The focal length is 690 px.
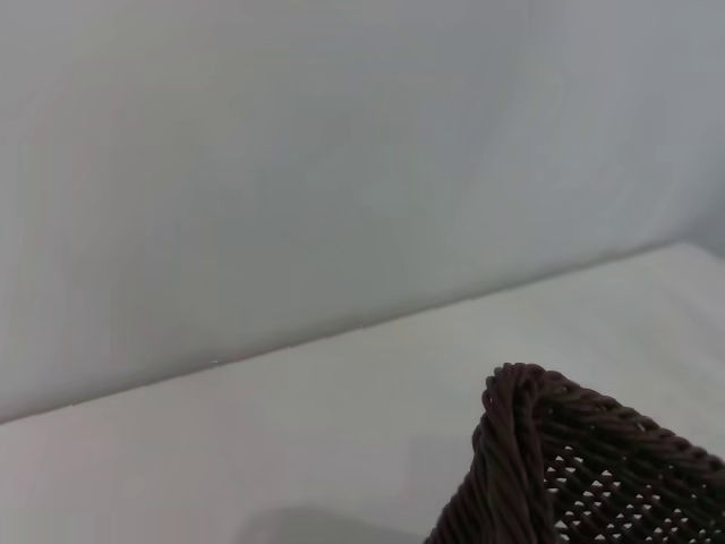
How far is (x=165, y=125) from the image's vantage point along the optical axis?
0.317m

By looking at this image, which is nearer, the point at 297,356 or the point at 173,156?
the point at 173,156

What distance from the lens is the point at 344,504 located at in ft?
1.241

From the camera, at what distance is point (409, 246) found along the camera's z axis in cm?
49.1

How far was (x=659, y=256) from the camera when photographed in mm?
764

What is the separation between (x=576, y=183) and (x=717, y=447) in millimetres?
228

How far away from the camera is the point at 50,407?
0.377 m

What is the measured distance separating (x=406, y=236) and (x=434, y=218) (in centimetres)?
2.5

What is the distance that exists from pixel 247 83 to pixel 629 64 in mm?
309

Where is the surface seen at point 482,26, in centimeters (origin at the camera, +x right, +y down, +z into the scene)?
(7.3, -14.2, 39.8)

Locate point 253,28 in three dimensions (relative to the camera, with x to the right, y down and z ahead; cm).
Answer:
(-4.6, -11.1, 31.3)

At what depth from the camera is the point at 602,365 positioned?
0.561 m

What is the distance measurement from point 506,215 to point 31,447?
0.364 meters

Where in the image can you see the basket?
(566,465)

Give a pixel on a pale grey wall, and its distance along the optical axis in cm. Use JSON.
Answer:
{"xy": [340, 171], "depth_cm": 40.2}

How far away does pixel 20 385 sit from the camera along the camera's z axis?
14.17 inches

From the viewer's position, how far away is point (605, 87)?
1.652 ft
